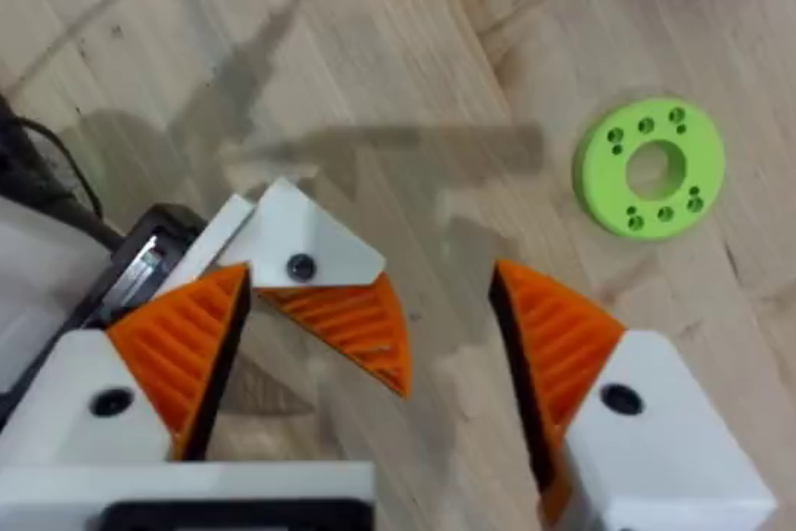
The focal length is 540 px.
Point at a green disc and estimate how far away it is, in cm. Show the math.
Position in the image: (662, 120)
Opposite edges: (575, 168), (724, 168)
Apparent size = 724 - 575 = 149 px
Real size ≈ 9.0 cm
Distance from the camera = focal length · real size / apparent size = 540 · 9.0 / 149 = 32.6 cm
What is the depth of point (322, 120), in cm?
35.1
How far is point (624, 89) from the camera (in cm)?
34.5
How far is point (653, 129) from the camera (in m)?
0.330
